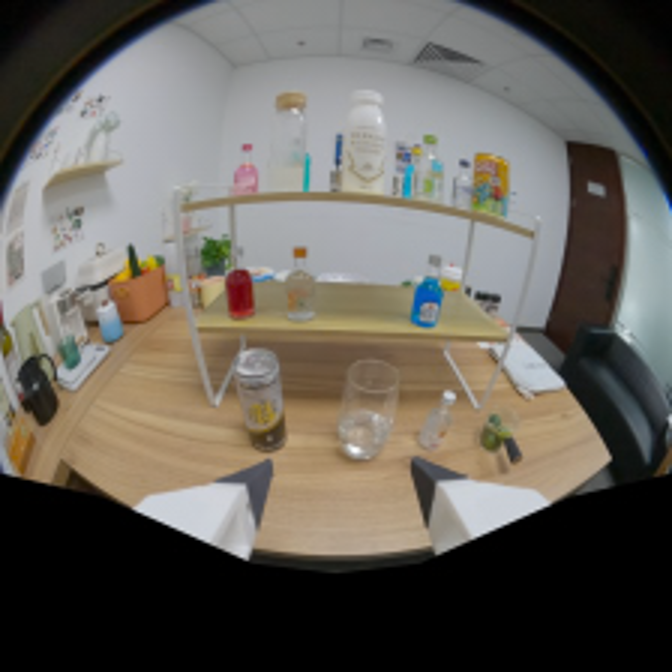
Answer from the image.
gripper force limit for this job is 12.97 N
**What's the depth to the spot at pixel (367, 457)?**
Roughly 13.1 inches.

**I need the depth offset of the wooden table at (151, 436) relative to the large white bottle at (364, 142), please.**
Roughly 3.7 inches.

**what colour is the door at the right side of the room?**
dark reddish brown

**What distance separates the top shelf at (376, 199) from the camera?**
Roughly 10.0 inches.

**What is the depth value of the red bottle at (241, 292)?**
Roughly 13.1 inches.

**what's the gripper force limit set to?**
12.97 N

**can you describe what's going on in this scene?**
a two-tier rack holding various bottles stands on a wooden table in a white-walled room. in front of it are a can, a clear glass and a few small items, with two gripper jaws reaching in from the bottom. there's a dark chair off to the right and assorted things along the left side.

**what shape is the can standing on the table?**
it's a cylinder standing upright.

